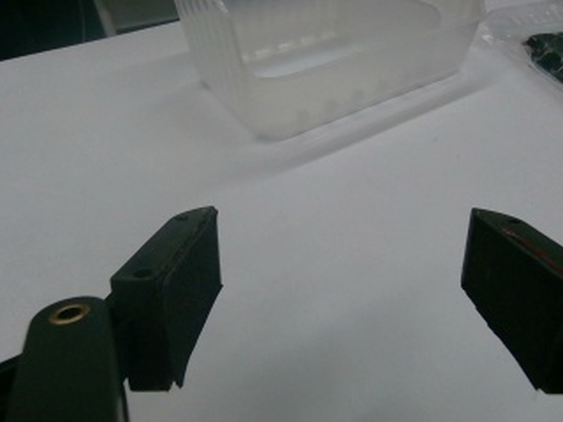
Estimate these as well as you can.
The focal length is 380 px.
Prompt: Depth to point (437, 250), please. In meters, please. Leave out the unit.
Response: 0.204

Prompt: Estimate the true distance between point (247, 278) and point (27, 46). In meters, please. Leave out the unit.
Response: 1.562

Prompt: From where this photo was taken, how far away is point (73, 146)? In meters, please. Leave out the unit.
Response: 0.285

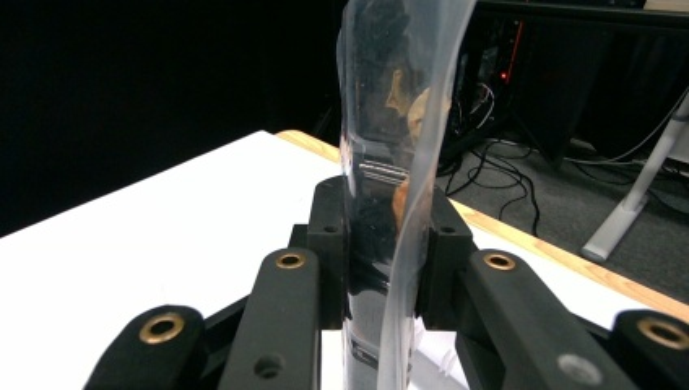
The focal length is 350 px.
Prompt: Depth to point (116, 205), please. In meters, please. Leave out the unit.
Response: 0.399

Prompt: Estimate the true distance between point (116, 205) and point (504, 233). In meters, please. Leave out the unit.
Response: 0.423

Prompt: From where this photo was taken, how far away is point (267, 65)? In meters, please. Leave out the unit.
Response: 1.205

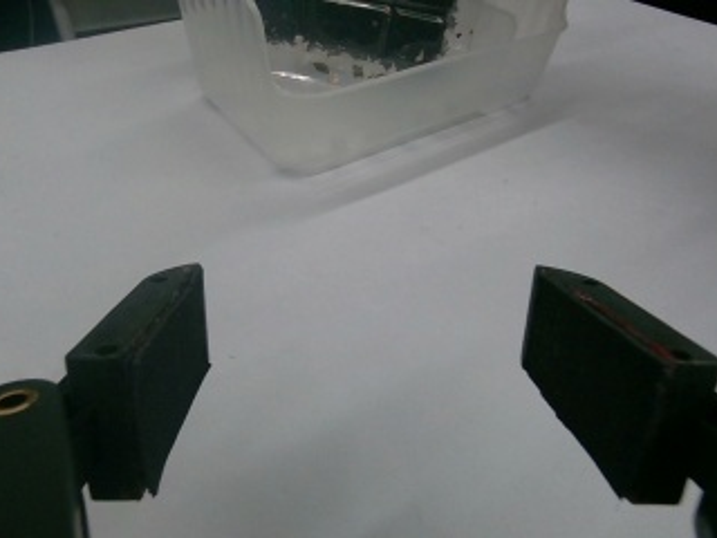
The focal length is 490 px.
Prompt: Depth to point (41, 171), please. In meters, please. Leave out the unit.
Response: 0.259

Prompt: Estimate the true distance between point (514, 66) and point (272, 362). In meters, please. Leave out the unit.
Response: 0.254

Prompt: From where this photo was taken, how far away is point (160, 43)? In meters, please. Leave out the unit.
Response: 0.386

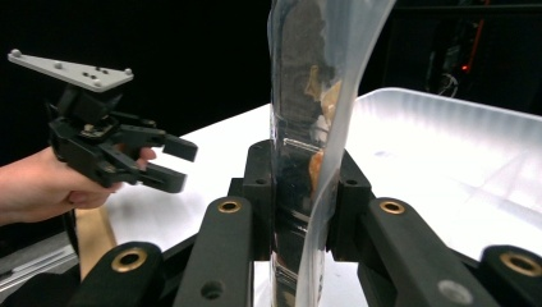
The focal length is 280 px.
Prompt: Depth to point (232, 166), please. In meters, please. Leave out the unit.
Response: 0.419

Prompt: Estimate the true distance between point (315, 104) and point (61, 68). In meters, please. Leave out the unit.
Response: 0.270

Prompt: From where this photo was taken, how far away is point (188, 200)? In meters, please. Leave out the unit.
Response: 0.363

